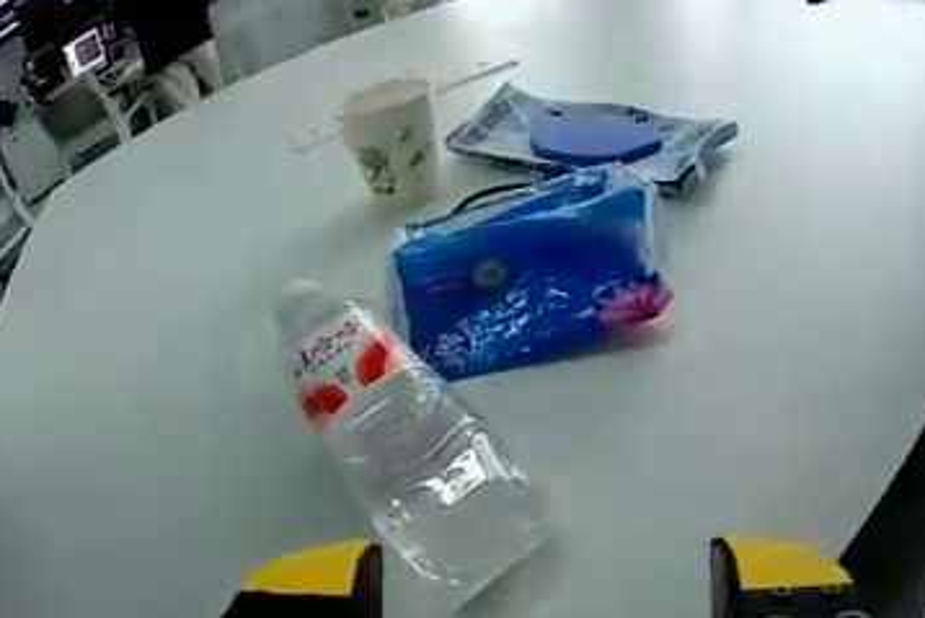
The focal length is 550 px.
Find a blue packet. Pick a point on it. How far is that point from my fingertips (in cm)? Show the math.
Where the fingertips would meet: at (535, 514), depth: about 12.4 cm
Blue packet: at (520, 277), depth: about 27.3 cm
Forward = object depth - fingertip depth = 27.3 - 12.4 = 14.9 cm
Right of the fingertips: about -1.0 cm
Down from the fingertips: about -6.3 cm
Total distance = sqrt(forward^2 + right^2 + down^2) = sqrt(14.9^2 + (-1.0)^2 + (-6.3)^2) = 16.2 cm
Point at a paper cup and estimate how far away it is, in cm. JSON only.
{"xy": [388, 140], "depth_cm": 35.4}
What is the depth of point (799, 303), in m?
0.267
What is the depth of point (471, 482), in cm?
17.7
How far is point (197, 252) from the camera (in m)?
0.402
